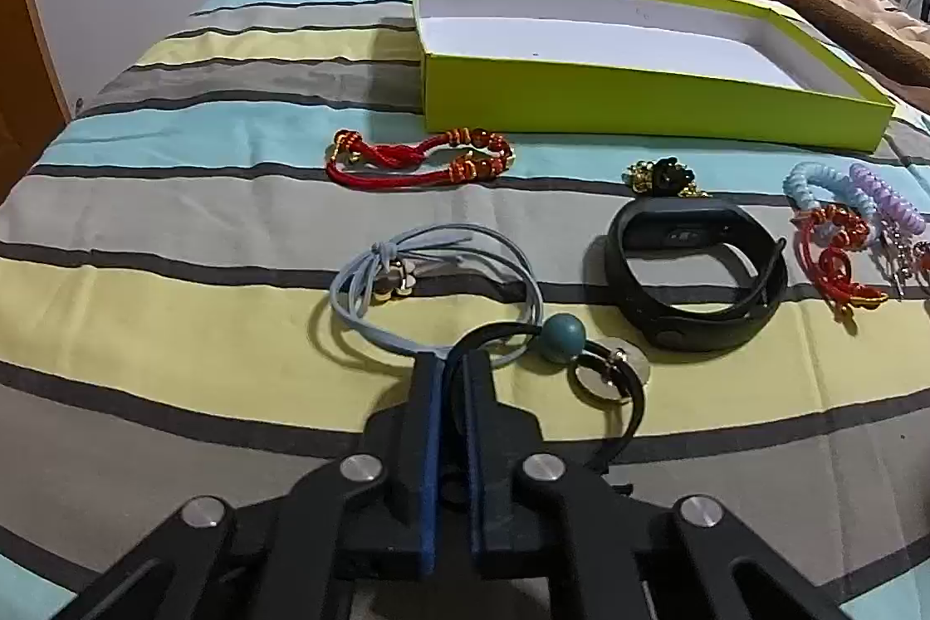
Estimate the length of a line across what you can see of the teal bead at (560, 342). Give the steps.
True span ≈ 1.3 cm
Endpoints: (553, 362), (571, 315)
Span in pixels = sqrt((571 - 553)^2 + (362 - 315)^2) = 50 px
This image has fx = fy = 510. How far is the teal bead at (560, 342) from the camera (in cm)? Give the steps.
Depth = focal length * true span / span in pixels = 510 * 1.3 / 50 = 13.3 cm
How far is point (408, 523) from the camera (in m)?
0.07
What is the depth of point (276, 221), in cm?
16.8
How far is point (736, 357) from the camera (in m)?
0.13
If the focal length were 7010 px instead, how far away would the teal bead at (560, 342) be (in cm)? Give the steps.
Depth = focal length * true span / span in pixels = 7010 * 1.3 / 50 = 182.3 cm
